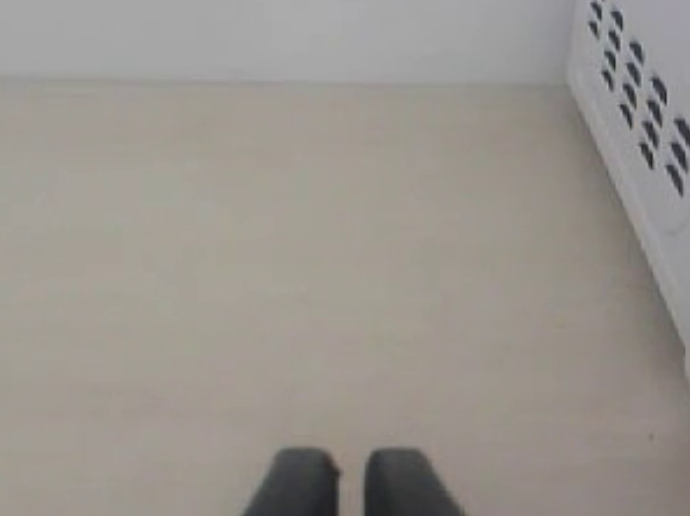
Point (605, 424) lies at roughly 420 millimeters from the camera.
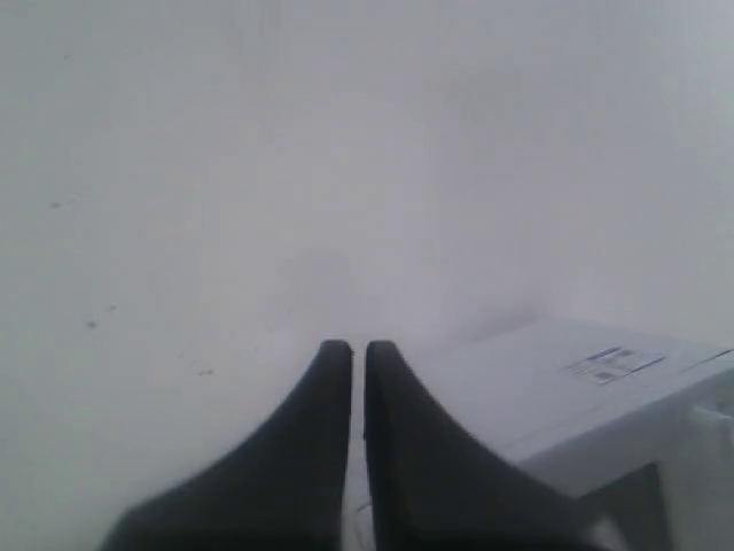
Point (406, 419) lies at roughly 83 millimeters from the camera.
